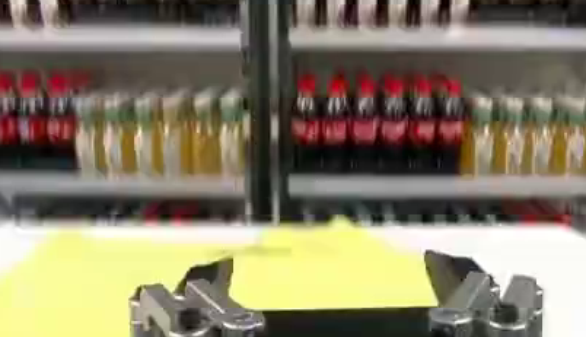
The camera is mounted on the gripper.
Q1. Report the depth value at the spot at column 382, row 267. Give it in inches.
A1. Approx. 17.7 inches.

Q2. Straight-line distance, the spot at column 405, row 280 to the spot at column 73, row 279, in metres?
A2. Approx. 0.290 metres.

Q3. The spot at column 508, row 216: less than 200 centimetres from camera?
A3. Yep.

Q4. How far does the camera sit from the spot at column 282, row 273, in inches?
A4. Approx. 17.3 inches.

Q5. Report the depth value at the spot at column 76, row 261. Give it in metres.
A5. Approx. 0.455 metres.

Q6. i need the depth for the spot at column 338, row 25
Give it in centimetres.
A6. Approx. 95.8 centimetres.

